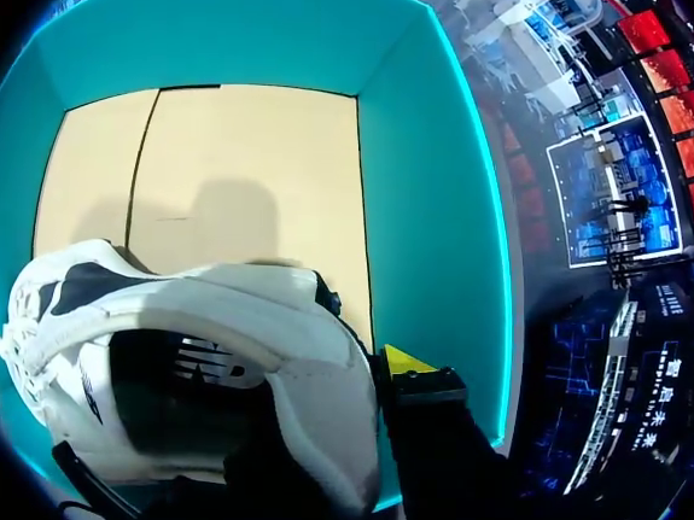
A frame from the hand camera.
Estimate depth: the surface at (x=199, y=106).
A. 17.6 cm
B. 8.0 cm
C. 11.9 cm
A.
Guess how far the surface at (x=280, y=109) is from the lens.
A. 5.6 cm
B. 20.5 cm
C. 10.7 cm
B.
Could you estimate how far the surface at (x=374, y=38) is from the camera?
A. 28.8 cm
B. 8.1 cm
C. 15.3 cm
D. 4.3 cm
C.
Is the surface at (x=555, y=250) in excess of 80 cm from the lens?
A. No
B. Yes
A.
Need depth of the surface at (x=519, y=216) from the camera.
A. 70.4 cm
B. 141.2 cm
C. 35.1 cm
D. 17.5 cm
C.
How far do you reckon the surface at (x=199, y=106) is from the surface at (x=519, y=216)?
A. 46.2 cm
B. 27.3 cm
A.
